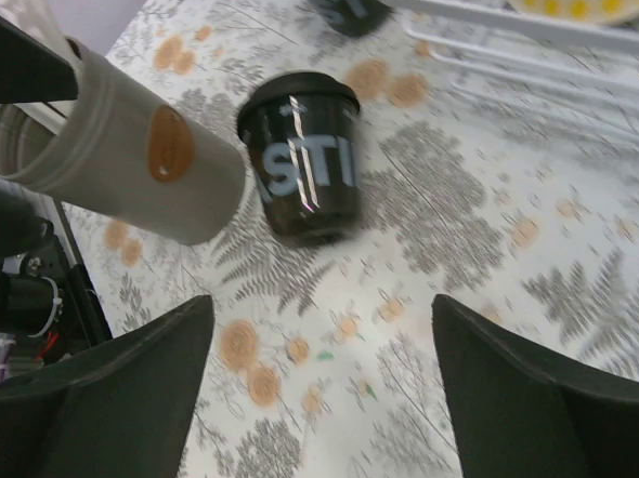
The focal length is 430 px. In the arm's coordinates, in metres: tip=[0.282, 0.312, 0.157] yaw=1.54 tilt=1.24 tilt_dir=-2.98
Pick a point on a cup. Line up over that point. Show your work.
Cup: pixel (297, 121)
Where the gripper would land: (435, 344)
Error right in the picture ≈ -0.056 m
Error up in the picture ≈ 0.135 m
Picture right, in the arm's axes = (cos(yaw), sin(yaw)) = (cos(1.54), sin(1.54)) = (0.031, 1.000)
Picture up, in the arm's axes = (-sin(yaw), cos(yaw)) = (-1.000, 0.031)
Move = error right * picture right + error up * picture up = -0.056 * (0.031, 1.000) + 0.135 * (-1.000, 0.031) = (-0.137, -0.052) m
New position = tip + move = (0.282, 0.312) + (-0.137, -0.052) = (0.145, 0.260) m
Length of the move = sqrt((-0.137)^2 + (-0.052)^2) = 0.147 m
Lined up before the move (within 0.02 m)? 0.147 >= 0.02, so no
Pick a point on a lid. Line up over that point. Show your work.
Lid: pixel (299, 83)
Where the gripper would land: (435, 344)
Error right in the picture ≈ -0.052 m
Error up in the picture ≈ 0.160 m
Picture right, in the arm's axes = (cos(yaw), sin(yaw)) = (cos(1.54), sin(1.54)) = (0.031, 1.000)
Picture up, in the arm's axes = (-sin(yaw), cos(yaw)) = (-1.000, 0.031)
Move = error right * picture right + error up * picture up = -0.052 * (0.031, 1.000) + 0.160 * (-1.000, 0.031) = (-0.162, -0.047) m
New position = tip + move = (0.282, 0.312) + (-0.162, -0.047) = (0.120, 0.265) m
Length of the move = sqrt((-0.162)^2 + (-0.047)^2) = 0.169 m
Lined up before the move (within 0.02 m)? 0.169 >= 0.02, so no
